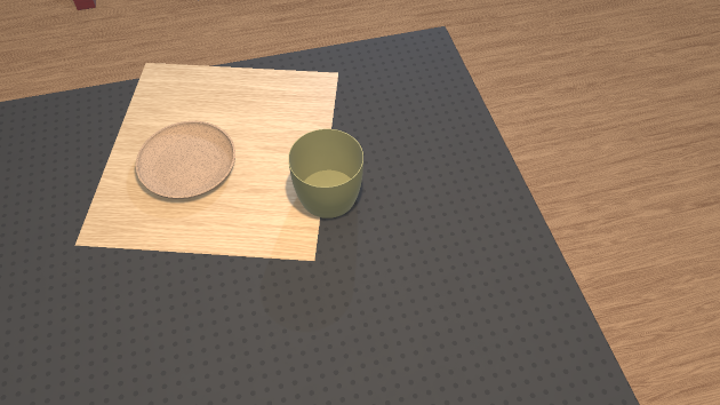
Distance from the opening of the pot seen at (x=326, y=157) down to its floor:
10cm
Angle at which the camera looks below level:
55 degrees
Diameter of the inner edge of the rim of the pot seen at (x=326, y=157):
12cm
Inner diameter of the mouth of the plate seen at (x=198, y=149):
17cm
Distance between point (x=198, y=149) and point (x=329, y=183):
26cm
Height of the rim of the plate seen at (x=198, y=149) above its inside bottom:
2cm
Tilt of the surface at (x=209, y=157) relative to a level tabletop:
0 degrees
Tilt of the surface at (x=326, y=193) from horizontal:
89 degrees
